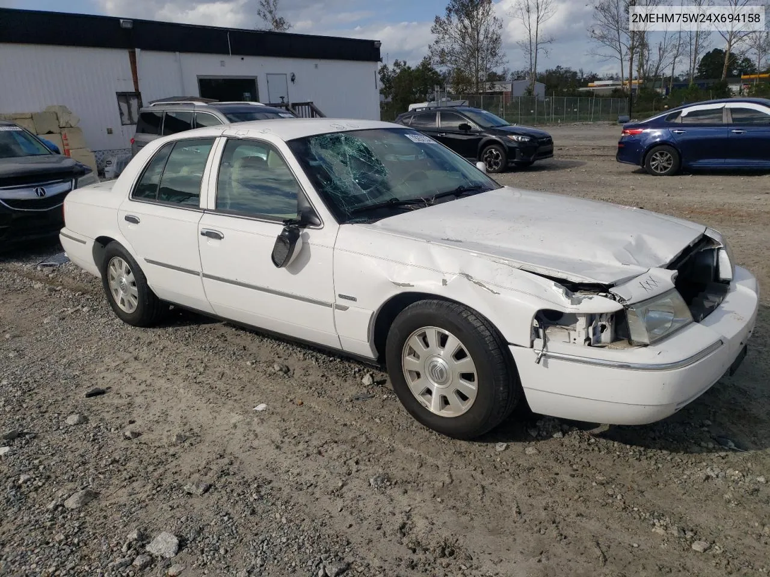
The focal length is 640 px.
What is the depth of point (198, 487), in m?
3.209
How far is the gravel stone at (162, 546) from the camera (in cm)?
280.5
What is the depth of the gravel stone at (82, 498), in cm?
313.9
